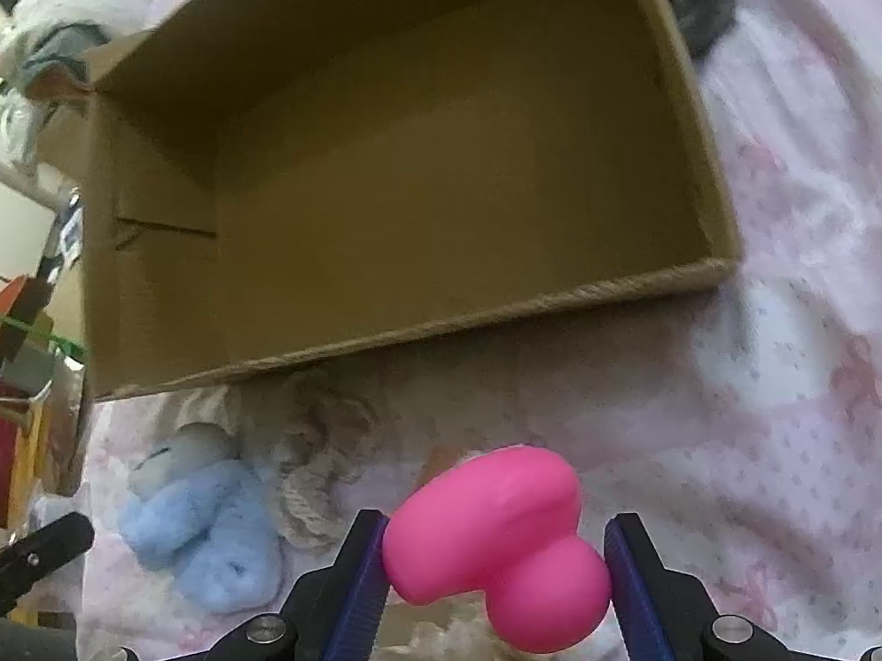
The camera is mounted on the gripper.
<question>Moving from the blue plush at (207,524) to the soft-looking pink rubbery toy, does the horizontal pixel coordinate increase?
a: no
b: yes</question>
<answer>b</answer>
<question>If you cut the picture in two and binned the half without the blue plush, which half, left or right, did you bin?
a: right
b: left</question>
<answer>a</answer>
